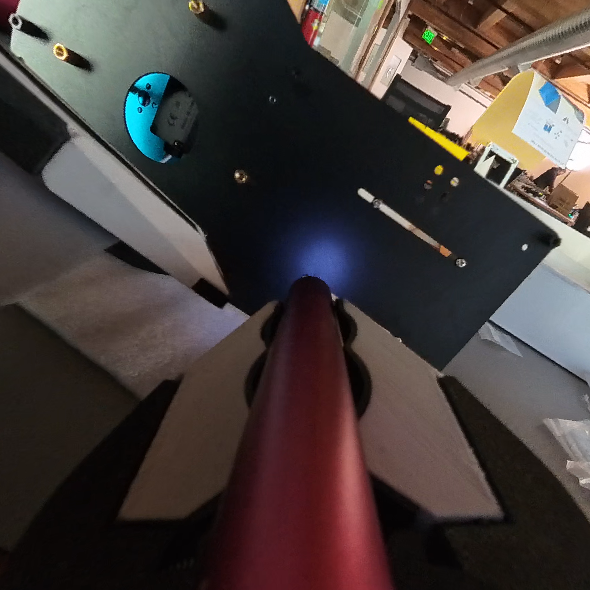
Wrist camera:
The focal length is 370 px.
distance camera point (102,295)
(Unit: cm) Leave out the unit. 19.5
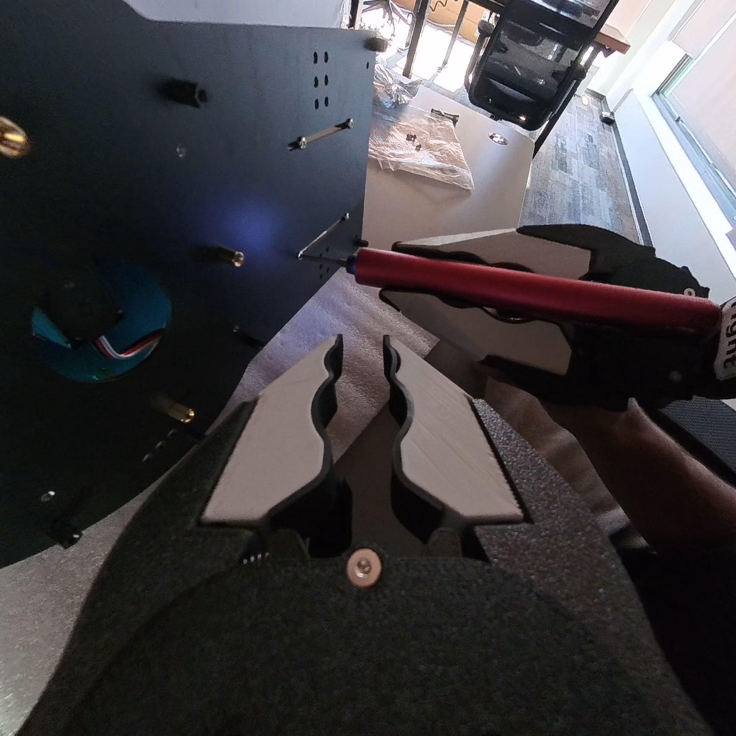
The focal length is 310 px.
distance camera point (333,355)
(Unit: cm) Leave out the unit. 11.8
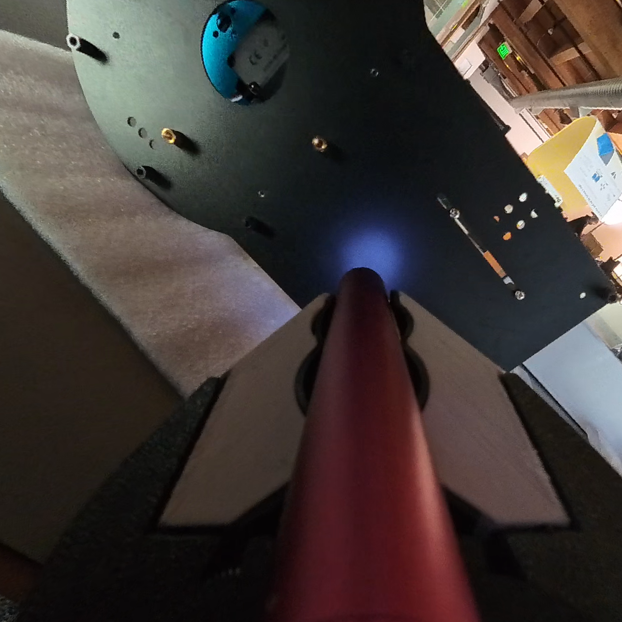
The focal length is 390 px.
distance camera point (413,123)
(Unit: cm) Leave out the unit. 18.0
